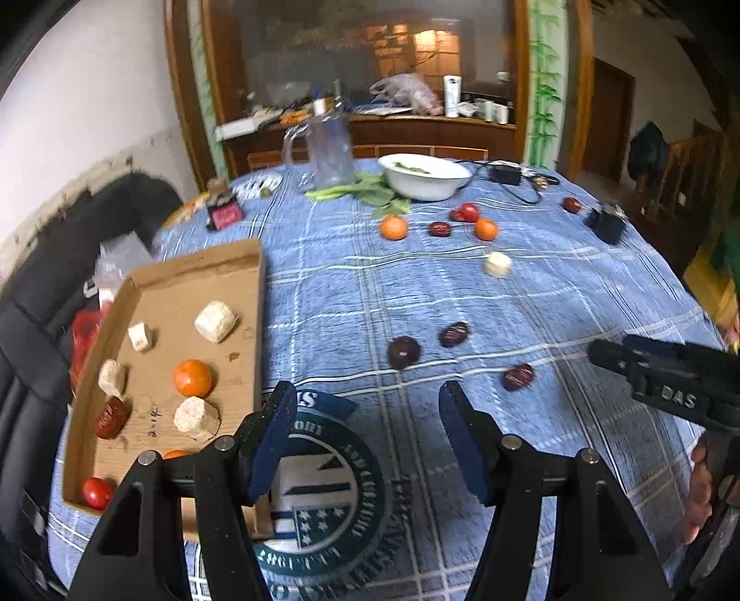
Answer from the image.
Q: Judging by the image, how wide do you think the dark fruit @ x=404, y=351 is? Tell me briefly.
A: 0.027 m wide.
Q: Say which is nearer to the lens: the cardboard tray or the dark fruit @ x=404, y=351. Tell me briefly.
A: The dark fruit, it seems.
